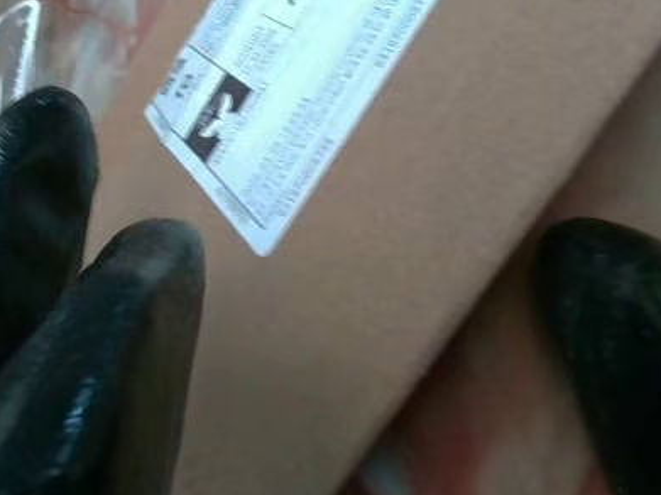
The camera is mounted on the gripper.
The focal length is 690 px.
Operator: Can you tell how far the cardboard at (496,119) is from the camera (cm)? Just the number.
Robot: 9.8
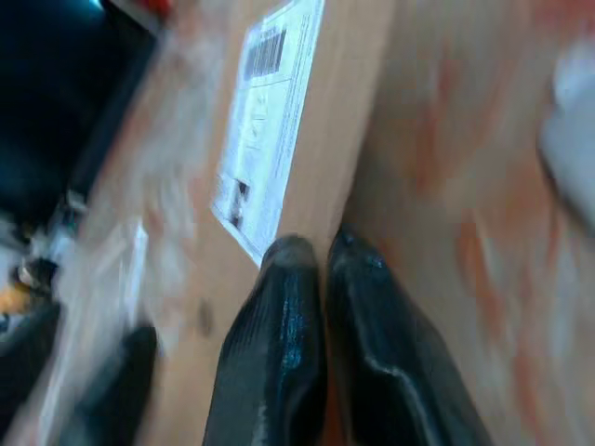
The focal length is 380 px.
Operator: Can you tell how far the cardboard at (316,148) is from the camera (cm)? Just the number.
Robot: 11.6
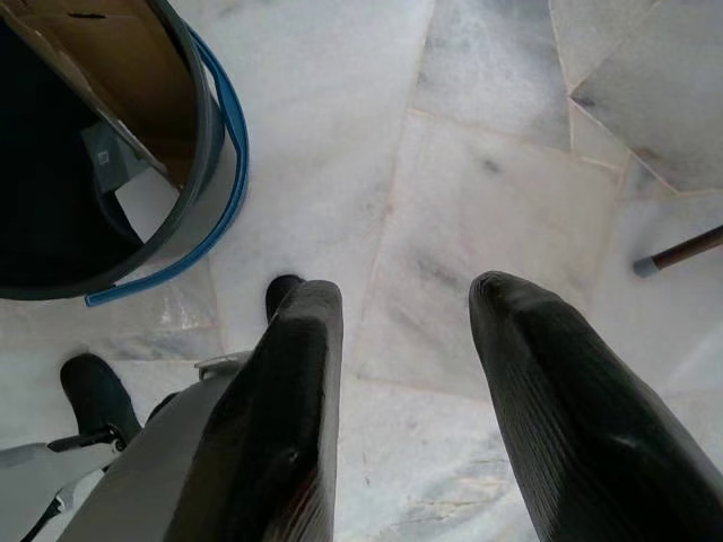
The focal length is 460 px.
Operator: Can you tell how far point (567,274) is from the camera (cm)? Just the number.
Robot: 67.0
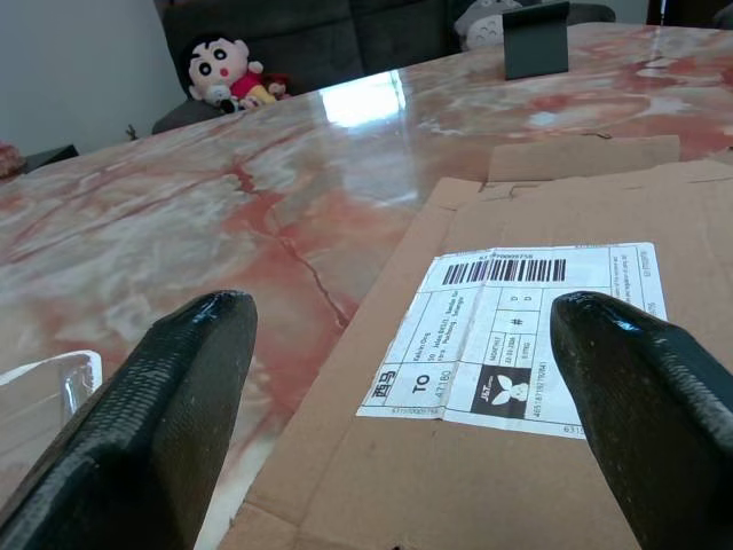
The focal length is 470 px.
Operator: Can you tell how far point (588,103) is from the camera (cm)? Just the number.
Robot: 39.8
